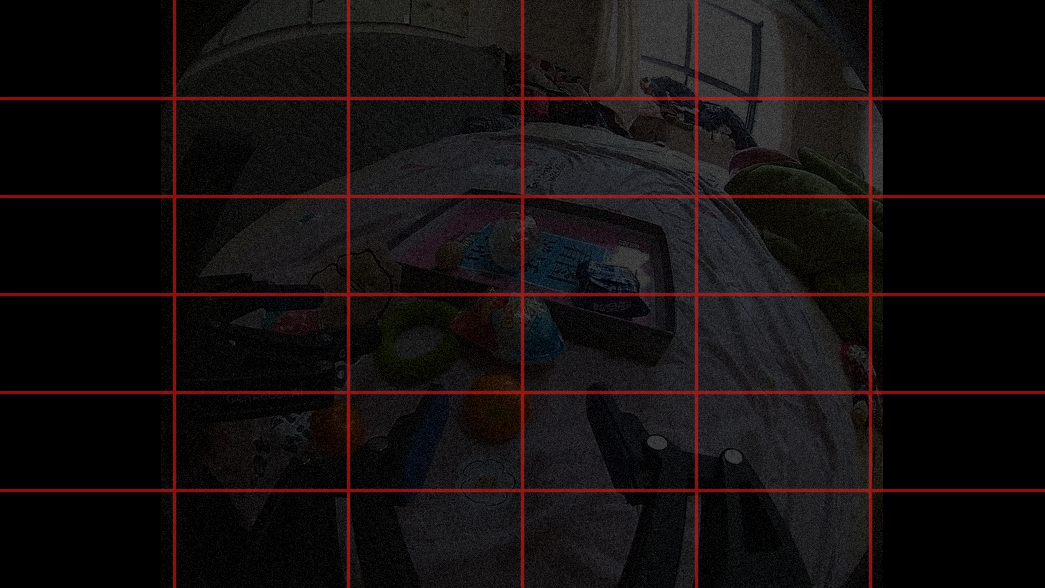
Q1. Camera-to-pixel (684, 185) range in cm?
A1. 55.4cm

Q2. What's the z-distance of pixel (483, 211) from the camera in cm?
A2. 40.8cm

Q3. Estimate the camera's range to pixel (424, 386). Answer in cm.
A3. 18.4cm

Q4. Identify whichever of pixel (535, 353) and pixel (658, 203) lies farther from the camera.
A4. Pixel (658, 203)

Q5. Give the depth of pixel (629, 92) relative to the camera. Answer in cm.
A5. 166.6cm

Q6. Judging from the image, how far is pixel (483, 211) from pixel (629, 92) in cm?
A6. 237.7cm

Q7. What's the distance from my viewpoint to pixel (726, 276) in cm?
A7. 30.9cm

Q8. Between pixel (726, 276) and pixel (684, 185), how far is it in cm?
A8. 38.9cm

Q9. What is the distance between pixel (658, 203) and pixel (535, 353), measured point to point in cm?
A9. 47.3cm

